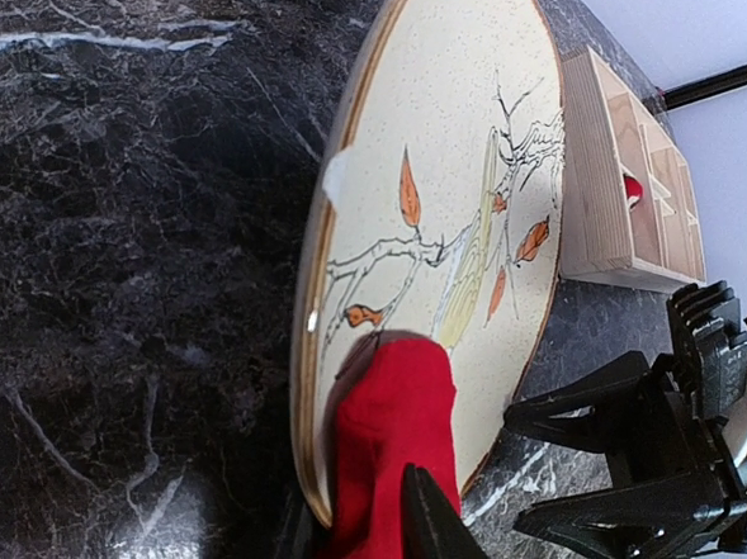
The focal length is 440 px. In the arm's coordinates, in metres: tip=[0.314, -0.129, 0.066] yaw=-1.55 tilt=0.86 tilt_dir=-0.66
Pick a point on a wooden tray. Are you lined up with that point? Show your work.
Wooden tray: at (435, 223)
Where the gripper would land if it went straight down: (356, 483)
Gap right in the picture ≈ 0.031 m
Gap up in the picture ≈ 0.066 m
Picture right, in the arm's axes = (cos(yaw), sin(yaw)) = (cos(-1.55), sin(-1.55)) = (0.021, -1.000)
Picture up, in the arm's axes = (-sin(yaw), cos(yaw)) = (1.000, 0.021)
Move = gap right × picture right + gap up × picture up = 0.031 × (0.021, -1.000) + 0.066 × (1.000, 0.021) = (0.067, -0.030) m
Target = tip + move = (0.314, -0.129) + (0.067, -0.030) = (0.381, -0.159) m
Distance to move = √(0.067² + (-0.030)²) = 0.073 m
Lined up (within 0.02 m)? 0.073 ≥ 0.02, so no
